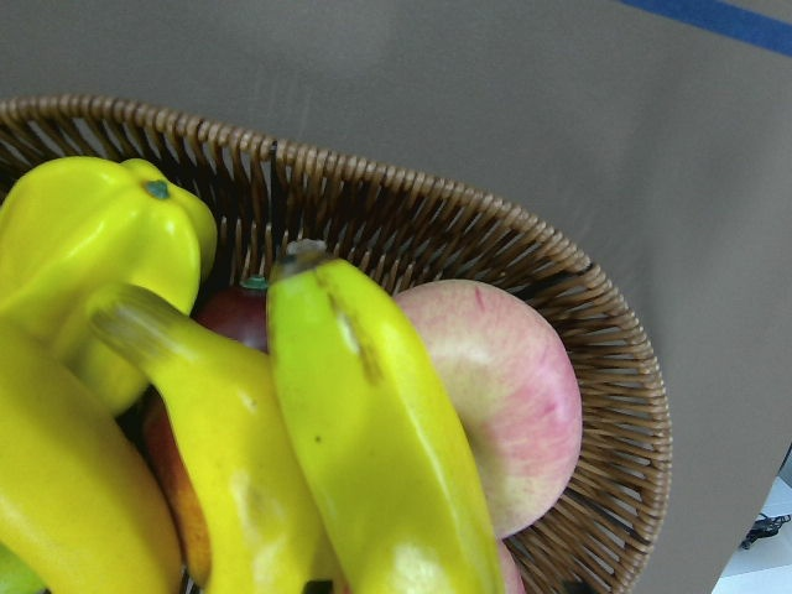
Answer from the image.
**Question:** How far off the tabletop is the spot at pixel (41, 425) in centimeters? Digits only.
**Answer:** 9.8

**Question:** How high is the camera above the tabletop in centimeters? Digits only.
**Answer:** 22.3

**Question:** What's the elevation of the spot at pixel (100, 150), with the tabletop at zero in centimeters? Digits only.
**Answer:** 2.8

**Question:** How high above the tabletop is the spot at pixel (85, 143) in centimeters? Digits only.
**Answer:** 3.3

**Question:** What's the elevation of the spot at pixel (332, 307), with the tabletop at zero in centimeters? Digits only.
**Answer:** 10.3

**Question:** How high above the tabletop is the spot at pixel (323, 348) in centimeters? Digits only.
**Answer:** 10.6

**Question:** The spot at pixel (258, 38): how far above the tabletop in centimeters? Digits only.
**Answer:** 0.0

